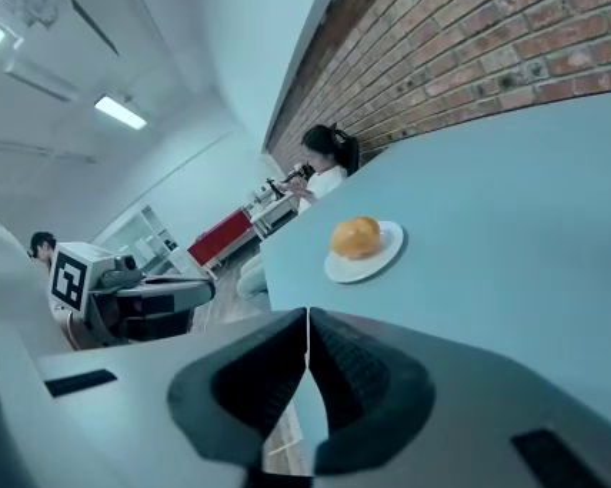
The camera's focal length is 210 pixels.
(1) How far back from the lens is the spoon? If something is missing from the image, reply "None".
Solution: None
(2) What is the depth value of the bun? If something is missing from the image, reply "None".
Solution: About 0.34 metres.
